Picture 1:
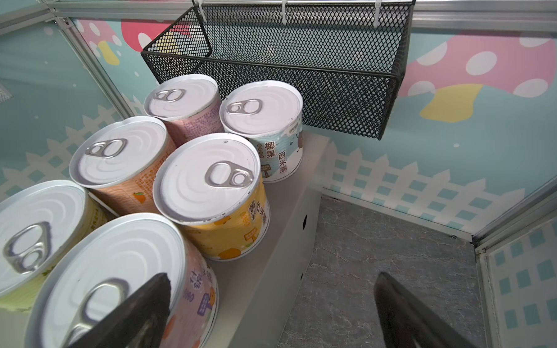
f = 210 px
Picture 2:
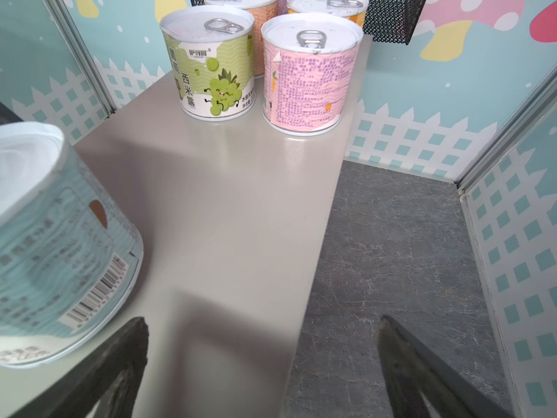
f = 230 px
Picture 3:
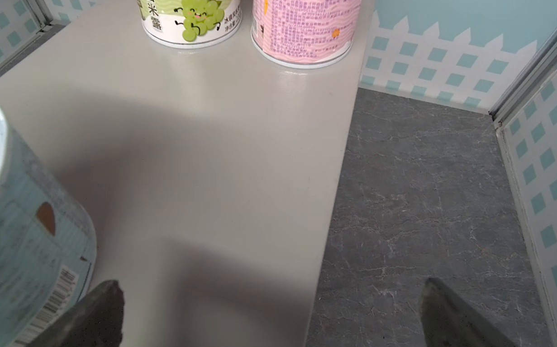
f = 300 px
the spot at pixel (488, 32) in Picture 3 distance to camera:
0.57 m
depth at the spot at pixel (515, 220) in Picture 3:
0.55 m
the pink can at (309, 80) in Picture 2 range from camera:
0.17 m
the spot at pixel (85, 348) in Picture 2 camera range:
0.10 m
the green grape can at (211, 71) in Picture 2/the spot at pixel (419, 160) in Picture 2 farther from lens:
The spot at pixel (419, 160) in Picture 2
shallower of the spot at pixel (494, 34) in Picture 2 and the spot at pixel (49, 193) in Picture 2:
The spot at pixel (49, 193) in Picture 2
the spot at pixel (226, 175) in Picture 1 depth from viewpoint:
0.14 m
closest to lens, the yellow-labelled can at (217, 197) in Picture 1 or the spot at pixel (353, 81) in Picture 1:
The yellow-labelled can at (217, 197) in Picture 1
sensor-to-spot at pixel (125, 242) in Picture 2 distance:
0.10 m
